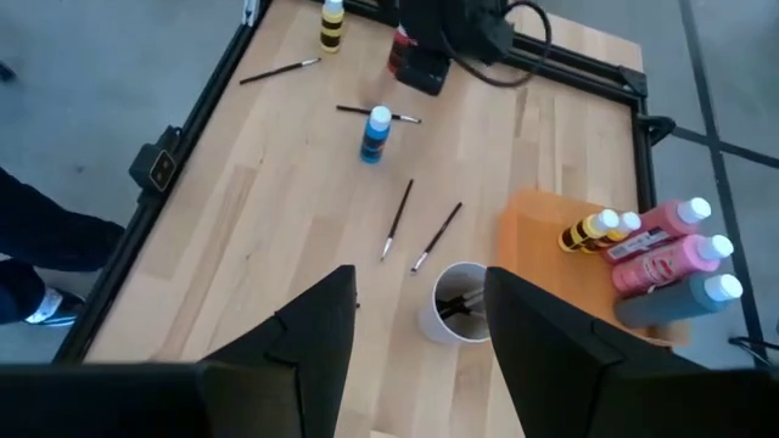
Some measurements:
[request] Moving forward 690 mm along where it's aimed, does the hand stay short of the cup seen at x=464, y=284?
[reply] nope
[request] need to line up on the cup seen at x=464, y=284, how much each way
[mm]
[reply] 78 mm to the right and 180 mm down to line up with the cup seen at x=464, y=284.
